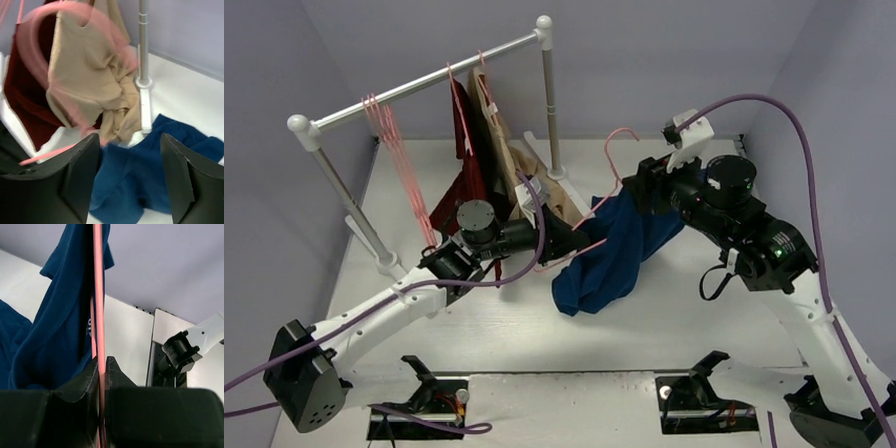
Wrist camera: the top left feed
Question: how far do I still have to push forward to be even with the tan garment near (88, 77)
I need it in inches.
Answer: 13.2 inches

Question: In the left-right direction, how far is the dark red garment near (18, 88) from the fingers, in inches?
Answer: Left by 8.6 inches

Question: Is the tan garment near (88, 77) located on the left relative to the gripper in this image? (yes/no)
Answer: Yes

